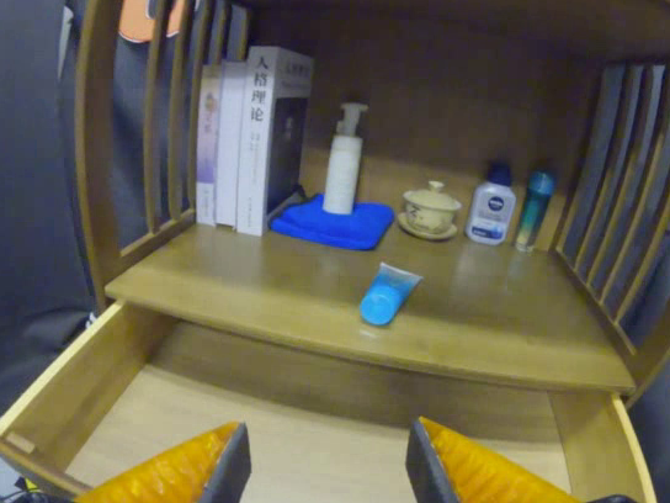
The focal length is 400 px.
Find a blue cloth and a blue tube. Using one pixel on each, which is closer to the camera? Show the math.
Blue cloth: pixel (344, 231), depth: about 48.9 cm
Blue tube: pixel (393, 286), depth: about 35.8 cm
Depths: 35.8 < 48.9
Closer to the camera: blue tube
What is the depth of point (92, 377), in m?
0.30
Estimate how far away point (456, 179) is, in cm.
55.5
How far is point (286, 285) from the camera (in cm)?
38.7
